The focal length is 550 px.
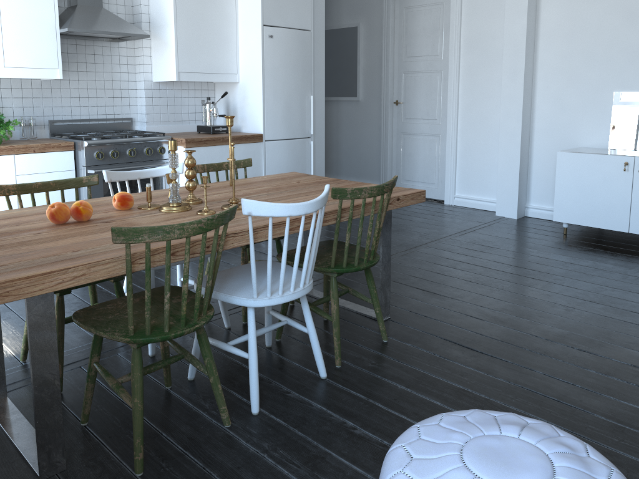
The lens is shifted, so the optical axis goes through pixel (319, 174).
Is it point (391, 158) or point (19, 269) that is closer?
point (19, 269)

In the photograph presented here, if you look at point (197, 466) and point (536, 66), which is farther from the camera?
point (536, 66)

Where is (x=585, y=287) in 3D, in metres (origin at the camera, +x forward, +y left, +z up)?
(3.48, -1.69, -0.72)

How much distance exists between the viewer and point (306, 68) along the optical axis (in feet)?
16.7

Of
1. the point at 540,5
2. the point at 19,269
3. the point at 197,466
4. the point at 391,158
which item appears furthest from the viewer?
the point at 391,158

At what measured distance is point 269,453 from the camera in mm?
1867

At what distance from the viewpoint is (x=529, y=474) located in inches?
47.0

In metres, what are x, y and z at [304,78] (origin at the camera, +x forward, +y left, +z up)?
(5.09, 0.14, 0.89)

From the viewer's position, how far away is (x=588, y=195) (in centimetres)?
458

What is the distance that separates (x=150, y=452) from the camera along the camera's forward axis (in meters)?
1.88

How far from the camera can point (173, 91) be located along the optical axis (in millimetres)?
4930

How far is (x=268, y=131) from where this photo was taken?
486cm

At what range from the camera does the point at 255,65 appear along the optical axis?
4.80 metres

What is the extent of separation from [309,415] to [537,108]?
423cm

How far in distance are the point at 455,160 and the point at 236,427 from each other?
4533 millimetres

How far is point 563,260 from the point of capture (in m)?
4.06

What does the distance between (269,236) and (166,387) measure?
836 mm

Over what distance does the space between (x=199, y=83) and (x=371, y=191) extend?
3155 mm

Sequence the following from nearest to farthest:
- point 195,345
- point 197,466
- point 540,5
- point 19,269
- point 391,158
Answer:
point 19,269 < point 197,466 < point 195,345 < point 540,5 < point 391,158

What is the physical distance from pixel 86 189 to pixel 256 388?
2441 mm

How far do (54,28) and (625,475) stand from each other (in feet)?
13.6

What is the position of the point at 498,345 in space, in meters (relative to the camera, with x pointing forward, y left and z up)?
(2.68, -0.88, -0.84)

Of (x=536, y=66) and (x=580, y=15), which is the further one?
(x=536, y=66)
